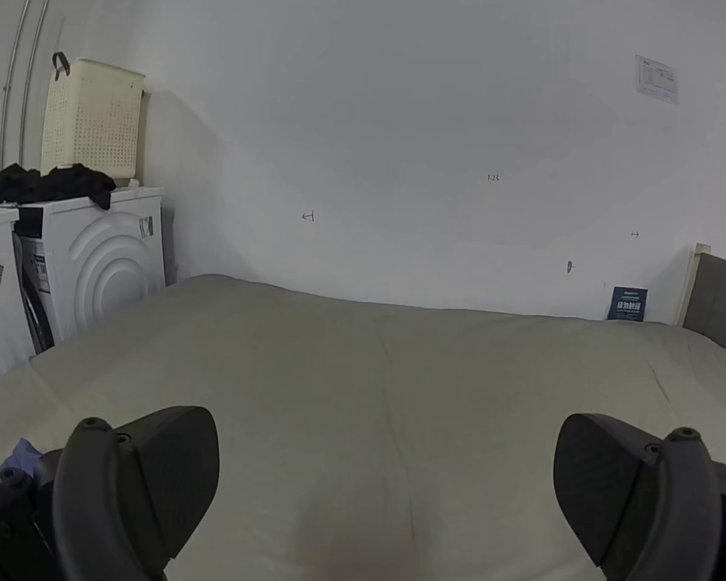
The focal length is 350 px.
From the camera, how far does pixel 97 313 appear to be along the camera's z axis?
0.932m

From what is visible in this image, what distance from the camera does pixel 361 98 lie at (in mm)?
1085

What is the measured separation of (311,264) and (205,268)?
19.38 inches

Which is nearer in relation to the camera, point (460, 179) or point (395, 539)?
point (395, 539)

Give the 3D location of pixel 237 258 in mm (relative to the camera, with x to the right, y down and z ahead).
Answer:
(-511, -124, 1346)

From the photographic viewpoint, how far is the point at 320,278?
1.302 metres

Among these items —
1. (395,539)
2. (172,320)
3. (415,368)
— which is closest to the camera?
(395,539)

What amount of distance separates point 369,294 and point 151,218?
89.5 centimetres

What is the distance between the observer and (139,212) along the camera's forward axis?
3.548 feet

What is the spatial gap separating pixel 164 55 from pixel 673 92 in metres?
2.187

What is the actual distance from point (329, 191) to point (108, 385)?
92.8cm

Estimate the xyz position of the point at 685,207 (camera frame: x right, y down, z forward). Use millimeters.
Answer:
(1296, -306, 949)

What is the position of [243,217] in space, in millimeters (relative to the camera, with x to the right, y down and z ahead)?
(-473, -280, 1291)

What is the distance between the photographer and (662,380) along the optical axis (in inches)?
25.93

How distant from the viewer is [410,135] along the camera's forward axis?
3.588 ft

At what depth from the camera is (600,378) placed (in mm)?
709

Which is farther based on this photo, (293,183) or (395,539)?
(293,183)

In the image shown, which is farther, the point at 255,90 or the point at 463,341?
the point at 255,90

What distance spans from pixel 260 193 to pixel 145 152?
0.656 metres

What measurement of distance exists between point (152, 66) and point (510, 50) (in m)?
1.529

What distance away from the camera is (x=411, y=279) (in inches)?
48.75

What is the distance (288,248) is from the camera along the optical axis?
1.292m

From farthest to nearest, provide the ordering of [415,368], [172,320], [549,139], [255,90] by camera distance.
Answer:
[255,90] → [549,139] → [172,320] → [415,368]
